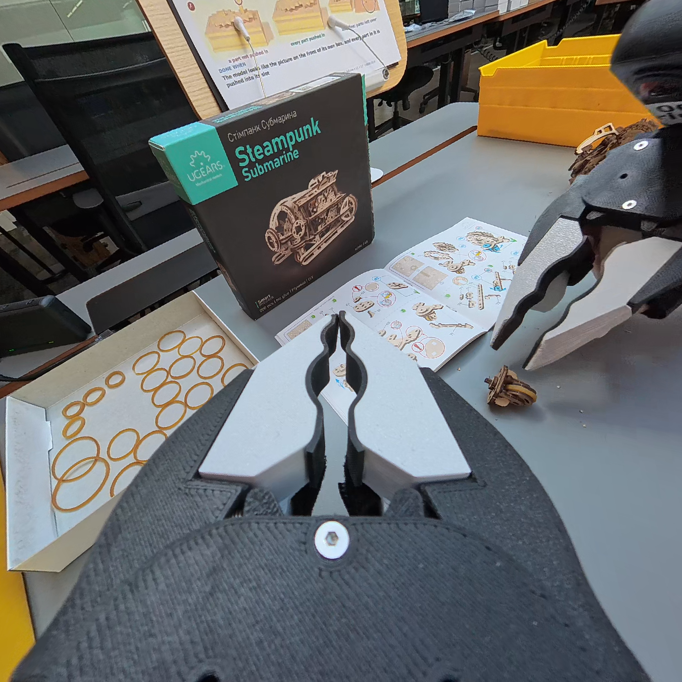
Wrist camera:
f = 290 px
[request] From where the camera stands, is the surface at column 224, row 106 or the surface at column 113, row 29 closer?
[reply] The surface at column 224, row 106
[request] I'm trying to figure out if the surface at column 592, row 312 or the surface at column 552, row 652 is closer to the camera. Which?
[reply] The surface at column 552, row 652
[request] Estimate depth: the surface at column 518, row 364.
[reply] 23.5 centimeters
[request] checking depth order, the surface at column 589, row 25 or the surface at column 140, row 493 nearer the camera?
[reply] The surface at column 140, row 493
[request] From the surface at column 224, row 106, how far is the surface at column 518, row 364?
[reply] 40.9 centimeters
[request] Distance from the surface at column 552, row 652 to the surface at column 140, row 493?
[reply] 7.6 centimeters
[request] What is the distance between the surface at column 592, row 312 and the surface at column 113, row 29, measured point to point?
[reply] 441.1 centimeters
